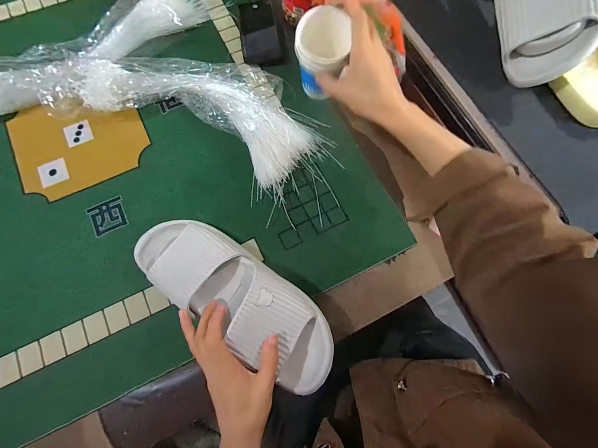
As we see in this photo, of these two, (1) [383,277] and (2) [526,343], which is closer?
(2) [526,343]

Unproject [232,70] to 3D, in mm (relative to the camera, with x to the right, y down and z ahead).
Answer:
(-109, -251, 447)

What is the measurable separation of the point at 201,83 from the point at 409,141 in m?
0.354

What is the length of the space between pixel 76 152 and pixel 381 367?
61.2 centimetres

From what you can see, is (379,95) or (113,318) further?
(113,318)

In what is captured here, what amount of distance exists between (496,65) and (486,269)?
320 millimetres

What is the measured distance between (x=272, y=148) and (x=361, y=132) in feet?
0.567

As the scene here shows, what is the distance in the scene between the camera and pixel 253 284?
34.7 cm

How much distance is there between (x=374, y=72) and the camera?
32.6 cm

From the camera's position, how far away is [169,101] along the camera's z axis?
1.670ft

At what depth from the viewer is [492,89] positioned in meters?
0.404

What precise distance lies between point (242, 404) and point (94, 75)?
536mm

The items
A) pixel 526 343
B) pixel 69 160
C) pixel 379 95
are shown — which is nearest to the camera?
pixel 526 343

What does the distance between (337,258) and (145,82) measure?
1.453 ft

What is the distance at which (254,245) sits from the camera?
43.6 centimetres

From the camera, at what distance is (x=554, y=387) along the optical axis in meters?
0.236

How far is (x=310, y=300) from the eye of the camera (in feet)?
1.214

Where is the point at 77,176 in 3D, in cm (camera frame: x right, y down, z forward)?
(-39.3, -8.5, 48.4)

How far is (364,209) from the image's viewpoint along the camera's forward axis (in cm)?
45.2

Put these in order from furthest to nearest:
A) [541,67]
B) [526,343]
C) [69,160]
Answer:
[69,160] → [541,67] → [526,343]

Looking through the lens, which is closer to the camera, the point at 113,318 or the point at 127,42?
the point at 113,318

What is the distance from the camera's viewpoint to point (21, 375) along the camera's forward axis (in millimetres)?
383

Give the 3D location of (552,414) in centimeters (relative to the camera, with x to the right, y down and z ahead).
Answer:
(21.5, 16.2, 23.2)
